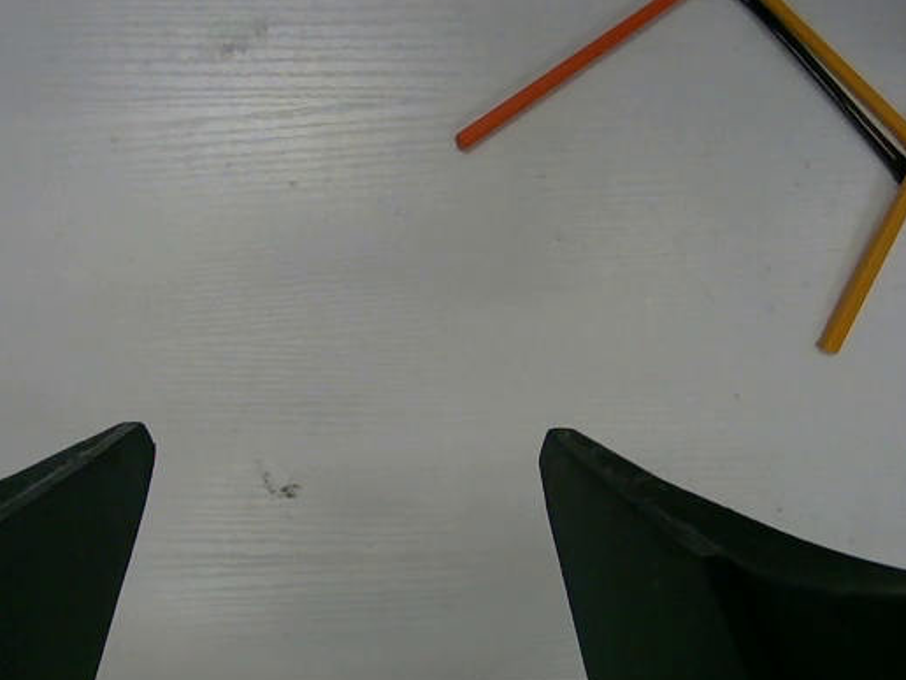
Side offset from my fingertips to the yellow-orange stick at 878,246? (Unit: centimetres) right by 21.4cm
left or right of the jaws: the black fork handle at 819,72 right
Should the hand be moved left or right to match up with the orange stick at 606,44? right
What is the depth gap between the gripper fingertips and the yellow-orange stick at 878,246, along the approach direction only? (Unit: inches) around 5.2in
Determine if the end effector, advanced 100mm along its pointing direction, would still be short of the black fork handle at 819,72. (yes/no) yes
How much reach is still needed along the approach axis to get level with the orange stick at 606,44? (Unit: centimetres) around 18.9cm
